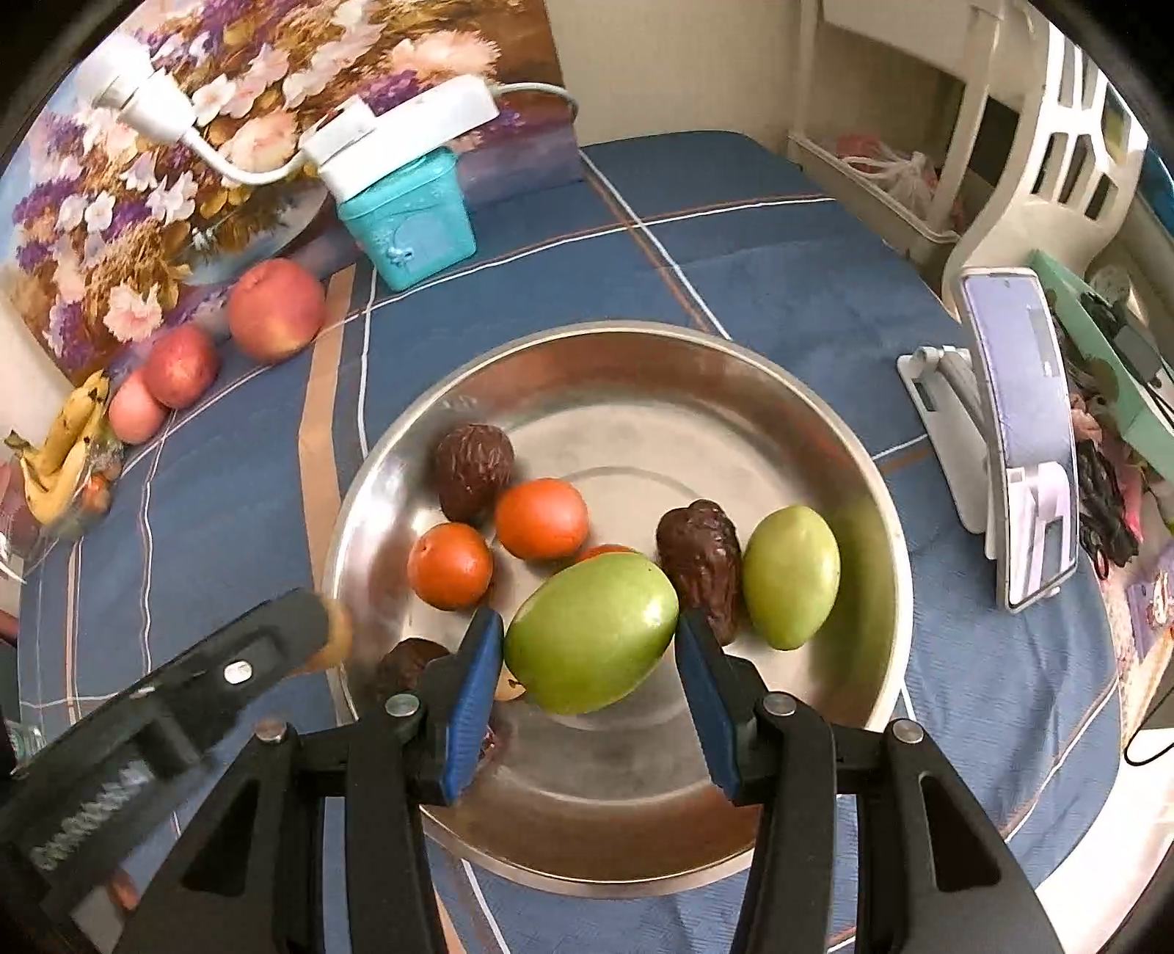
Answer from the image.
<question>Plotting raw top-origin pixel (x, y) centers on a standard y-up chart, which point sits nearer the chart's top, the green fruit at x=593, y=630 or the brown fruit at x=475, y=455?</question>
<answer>the green fruit</answer>
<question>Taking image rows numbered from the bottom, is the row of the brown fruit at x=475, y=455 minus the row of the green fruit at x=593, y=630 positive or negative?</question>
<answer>positive</answer>
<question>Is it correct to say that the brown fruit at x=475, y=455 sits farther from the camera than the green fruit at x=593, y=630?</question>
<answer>yes</answer>
